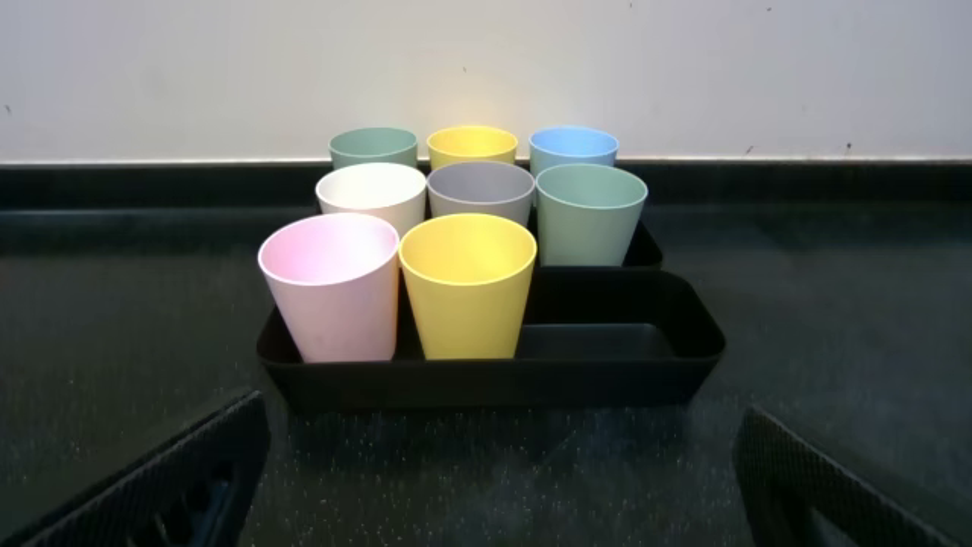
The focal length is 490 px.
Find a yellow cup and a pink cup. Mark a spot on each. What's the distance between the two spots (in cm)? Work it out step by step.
Yellow cup: pixel (467, 252), depth ≈ 30.6 cm
Pink cup: pixel (328, 256), depth ≈ 29.9 cm
Difference in the image plane ≈ 8.4 cm
Depth difference = 30.6 − 29.9 = 0.7 cm
Distance = √(difference in the image plane² + depth difference²) = √(8.4² + 0.7²) = 8.4 cm
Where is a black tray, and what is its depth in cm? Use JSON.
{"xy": [623, 342], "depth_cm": 33.5}
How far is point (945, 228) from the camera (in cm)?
47.7
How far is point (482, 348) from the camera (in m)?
0.271
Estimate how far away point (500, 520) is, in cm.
23.1
